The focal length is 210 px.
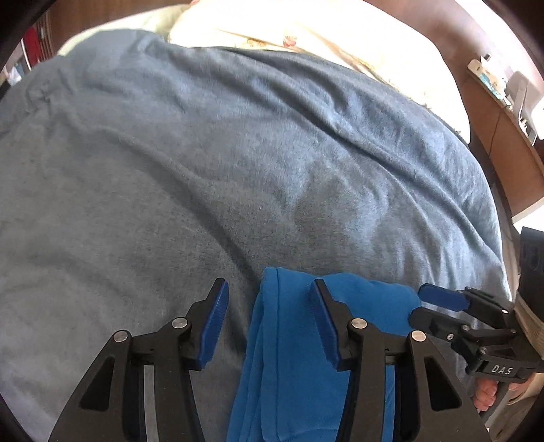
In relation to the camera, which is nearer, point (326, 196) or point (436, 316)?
point (436, 316)

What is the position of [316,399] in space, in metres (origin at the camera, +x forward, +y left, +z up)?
(0.093, -0.027, -0.102)

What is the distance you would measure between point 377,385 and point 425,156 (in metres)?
0.28

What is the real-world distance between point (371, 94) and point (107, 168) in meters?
0.30

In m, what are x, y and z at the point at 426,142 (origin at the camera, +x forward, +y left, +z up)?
(0.205, -0.207, 0.117)

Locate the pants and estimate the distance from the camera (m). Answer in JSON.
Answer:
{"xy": [289, 339], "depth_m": 0.110}

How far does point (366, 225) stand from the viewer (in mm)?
167

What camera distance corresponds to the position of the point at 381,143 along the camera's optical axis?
0.662ft

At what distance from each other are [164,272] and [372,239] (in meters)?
0.16

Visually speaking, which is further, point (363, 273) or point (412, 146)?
point (412, 146)

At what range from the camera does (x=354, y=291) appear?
0.409ft

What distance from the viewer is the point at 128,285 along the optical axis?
111 millimetres

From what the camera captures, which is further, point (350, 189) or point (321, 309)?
point (350, 189)

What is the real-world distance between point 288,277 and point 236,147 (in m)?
0.11

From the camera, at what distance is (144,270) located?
117 mm

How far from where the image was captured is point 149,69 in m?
0.17

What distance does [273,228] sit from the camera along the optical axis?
144mm

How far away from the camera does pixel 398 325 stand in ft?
0.38
